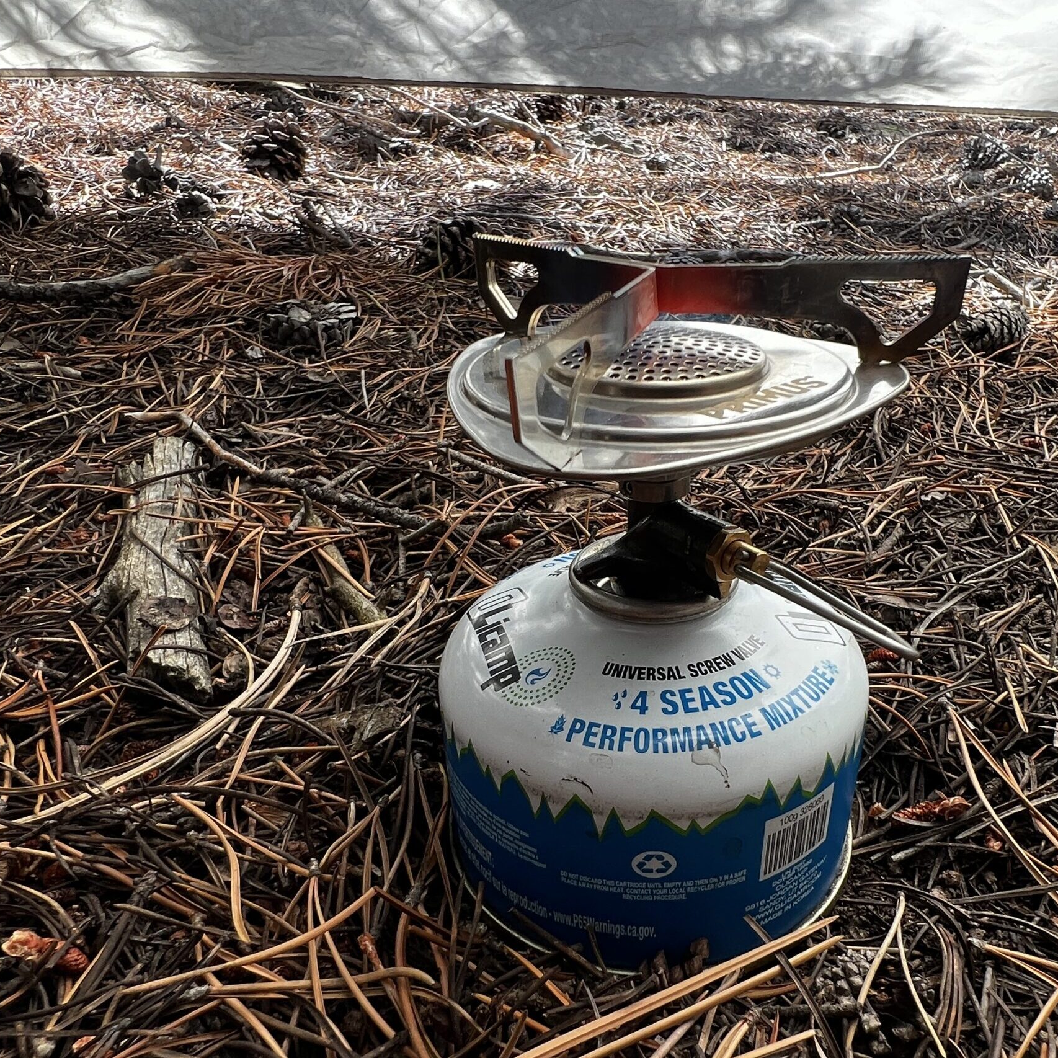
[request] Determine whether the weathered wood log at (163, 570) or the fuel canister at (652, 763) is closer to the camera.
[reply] the fuel canister
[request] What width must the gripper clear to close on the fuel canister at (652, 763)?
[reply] 4.3 inches
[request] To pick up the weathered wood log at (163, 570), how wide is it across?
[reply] 1.4 inches
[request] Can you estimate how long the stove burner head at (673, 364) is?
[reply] 4.9 inches
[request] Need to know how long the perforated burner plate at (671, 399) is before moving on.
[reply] 4.2 inches
